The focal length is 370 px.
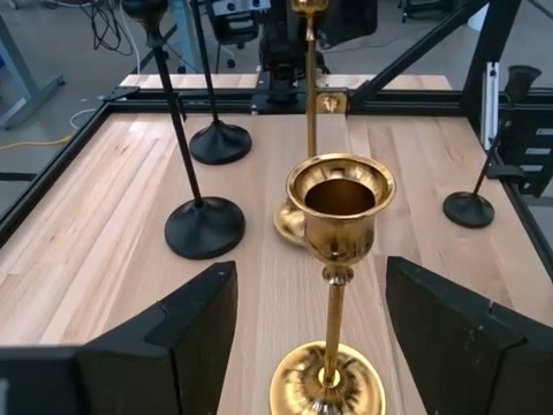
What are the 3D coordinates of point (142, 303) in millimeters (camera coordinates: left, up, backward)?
(99, -71, -275)

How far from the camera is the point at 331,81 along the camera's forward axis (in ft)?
2.783

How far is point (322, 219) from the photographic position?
10.9 centimetres

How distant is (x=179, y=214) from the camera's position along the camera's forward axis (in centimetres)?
32.3

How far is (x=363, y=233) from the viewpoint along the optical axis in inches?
4.48

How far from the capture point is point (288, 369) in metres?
0.227

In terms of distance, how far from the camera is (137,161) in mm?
663

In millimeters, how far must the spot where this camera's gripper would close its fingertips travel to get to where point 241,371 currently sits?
154

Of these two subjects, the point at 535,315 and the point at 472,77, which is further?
the point at 472,77

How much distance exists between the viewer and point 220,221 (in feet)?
1.025

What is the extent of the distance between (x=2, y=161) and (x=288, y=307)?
8.667 ft

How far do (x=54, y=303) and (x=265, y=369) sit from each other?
0.343 meters

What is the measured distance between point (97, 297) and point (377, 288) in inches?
13.74

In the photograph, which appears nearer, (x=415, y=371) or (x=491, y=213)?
(x=415, y=371)

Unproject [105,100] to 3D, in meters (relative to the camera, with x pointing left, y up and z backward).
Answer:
(0.366, 0.228, -0.802)

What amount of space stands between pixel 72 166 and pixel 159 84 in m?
0.307

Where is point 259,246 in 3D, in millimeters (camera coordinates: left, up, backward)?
(14, -32, -310)

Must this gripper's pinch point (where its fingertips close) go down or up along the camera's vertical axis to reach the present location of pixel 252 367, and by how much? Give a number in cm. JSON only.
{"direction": "down", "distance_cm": 8.2}

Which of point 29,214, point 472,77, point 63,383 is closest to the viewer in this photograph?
point 63,383

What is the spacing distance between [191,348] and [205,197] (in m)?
0.271

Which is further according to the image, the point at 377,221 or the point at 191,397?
the point at 377,221

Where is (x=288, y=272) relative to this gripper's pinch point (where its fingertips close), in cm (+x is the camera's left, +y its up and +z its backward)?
(0.2, -3.0, -18.0)

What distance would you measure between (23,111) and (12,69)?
0.299 meters

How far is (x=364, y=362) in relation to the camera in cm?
22.5

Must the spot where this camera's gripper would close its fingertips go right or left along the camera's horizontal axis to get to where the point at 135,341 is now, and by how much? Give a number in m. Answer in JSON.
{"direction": "left", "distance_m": 0.034}

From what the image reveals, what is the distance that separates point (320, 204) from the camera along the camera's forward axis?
0.121m

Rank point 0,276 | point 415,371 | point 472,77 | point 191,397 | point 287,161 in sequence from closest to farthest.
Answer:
point 191,397, point 415,371, point 287,161, point 0,276, point 472,77
